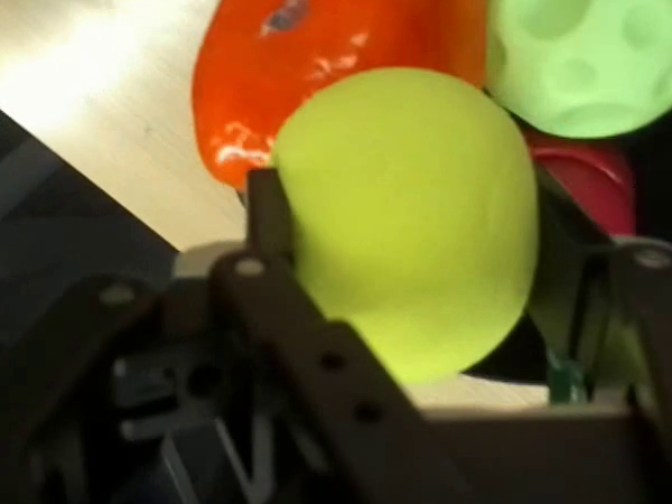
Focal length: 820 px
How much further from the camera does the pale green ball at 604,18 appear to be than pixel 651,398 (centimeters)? about 9.8 centimeters
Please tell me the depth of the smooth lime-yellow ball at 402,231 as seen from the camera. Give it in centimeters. about 14.2 centimeters
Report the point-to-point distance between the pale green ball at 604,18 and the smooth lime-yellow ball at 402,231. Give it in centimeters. about 8.6 centimeters
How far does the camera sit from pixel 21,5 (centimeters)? about 33.8 centimeters
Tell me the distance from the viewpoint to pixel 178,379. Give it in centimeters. about 11.6 centimeters
